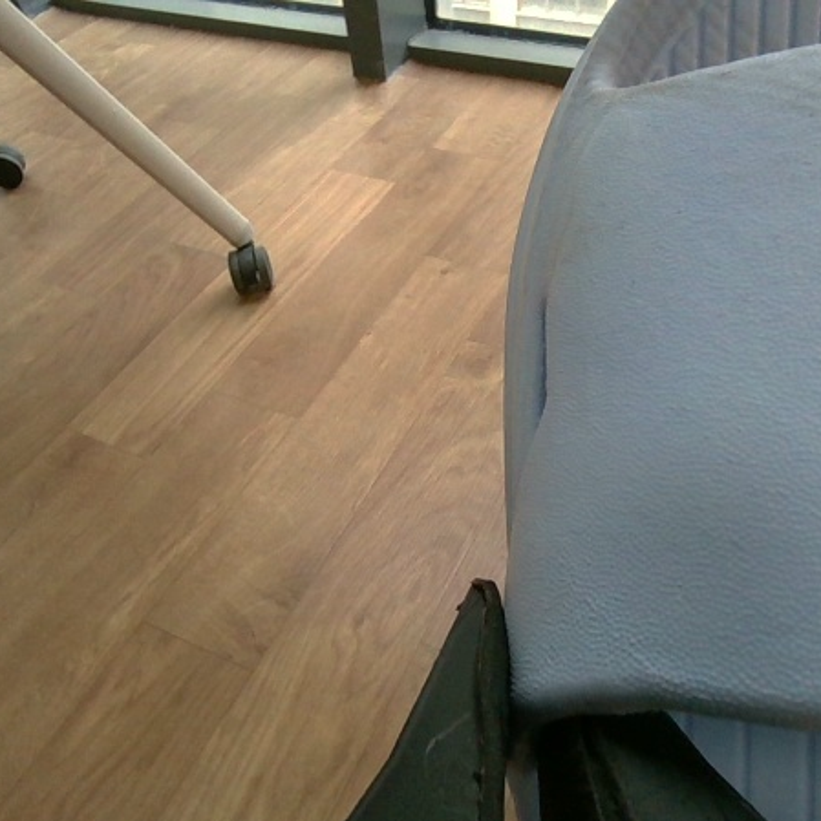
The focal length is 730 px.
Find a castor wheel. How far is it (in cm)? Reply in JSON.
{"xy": [249, 264], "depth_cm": 82.2}
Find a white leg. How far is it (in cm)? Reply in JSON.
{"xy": [119, 123], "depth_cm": 64.1}
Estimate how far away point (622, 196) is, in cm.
9.8
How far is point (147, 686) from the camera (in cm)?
55.9
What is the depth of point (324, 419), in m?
0.720
